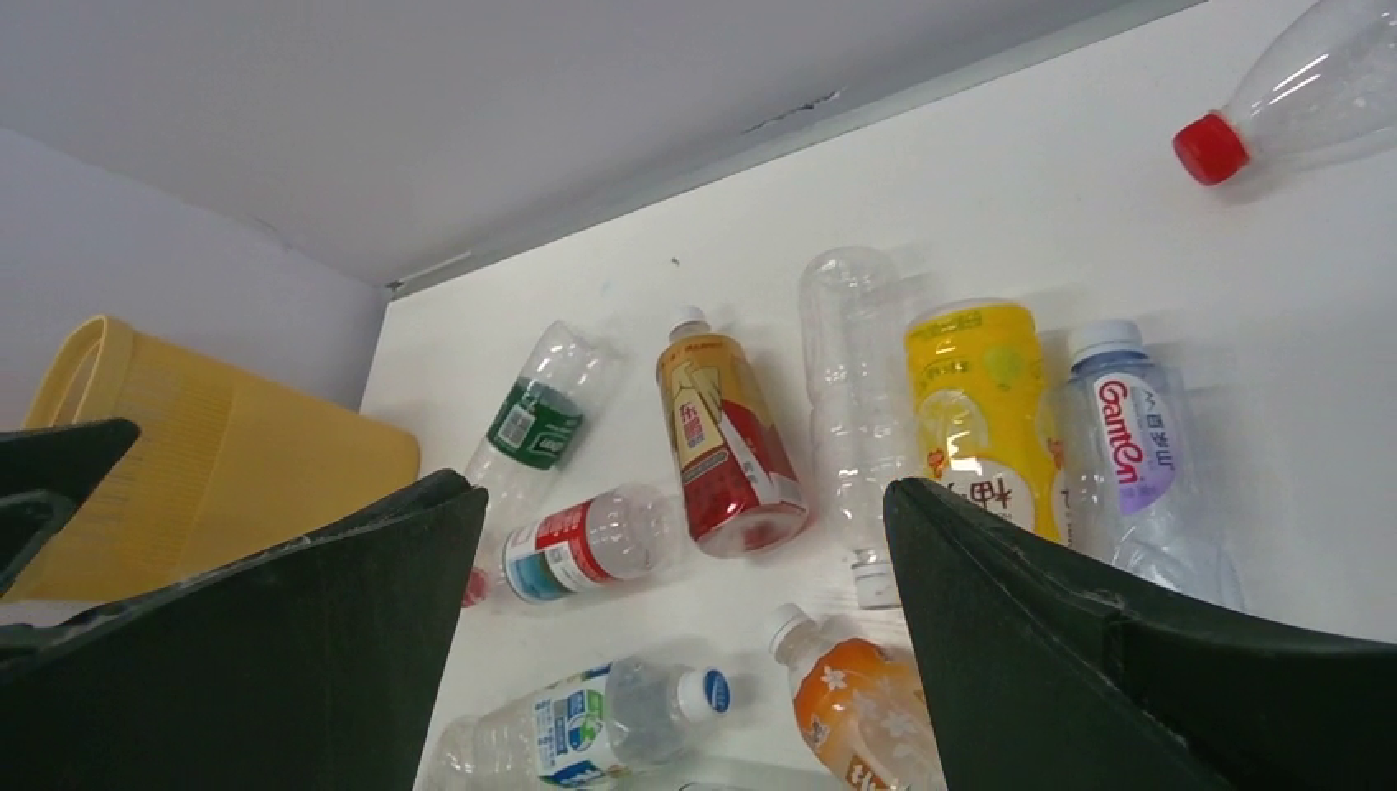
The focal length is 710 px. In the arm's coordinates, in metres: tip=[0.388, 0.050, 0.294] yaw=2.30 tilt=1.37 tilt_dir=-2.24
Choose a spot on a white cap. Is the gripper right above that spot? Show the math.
White cap: pixel (1102, 336)
Spot straight below the gripper: (1044, 620)
Error right in the image ~ 0.060 m
Error up in the image ~ 0.122 m
Image right, in the arm's axes = (cos(yaw), sin(yaw)) = (cos(2.30), sin(2.30)) = (-0.666, 0.746)
Image up, in the arm's axes = (-sin(yaw), cos(yaw)) = (-0.746, -0.666)
Move = error right * image right + error up * image up = 0.060 * (-0.666, 0.746) + 0.122 * (-0.746, -0.666) = (-0.131, -0.036) m
New position = tip + move = (0.388, 0.050) + (-0.131, -0.036) = (0.257, 0.014) m
Length of the move = sqrt((-0.131)**2 + (-0.036)**2) = 0.136 m
Lined up (within 0.02 m)? 0.136 >= 0.02, so no
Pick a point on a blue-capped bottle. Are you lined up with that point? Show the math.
Blue-capped bottle: pixel (1142, 523)
Spot straight below the gripper: (1044, 620)
Error right in the image ~ 0.059 m
Error up in the image ~ 0.029 m
Image right, in the arm's axes = (cos(yaw), sin(yaw)) = (cos(2.30), sin(2.30)) = (-0.666, 0.746)
Image up, in the arm's axes = (-sin(yaw), cos(yaw)) = (-0.746, -0.666)
Move = error right * image right + error up * image up = 0.059 * (-0.666, 0.746) + 0.029 * (-0.746, -0.666) = (-0.061, 0.025) m
New position = tip + move = (0.388, 0.050) + (-0.061, 0.025) = (0.327, 0.075) m
Length of the move = sqrt((-0.061)**2 + 0.025**2) = 0.066 m
Lined up (within 0.02 m)? 0.066 >= 0.02, so no
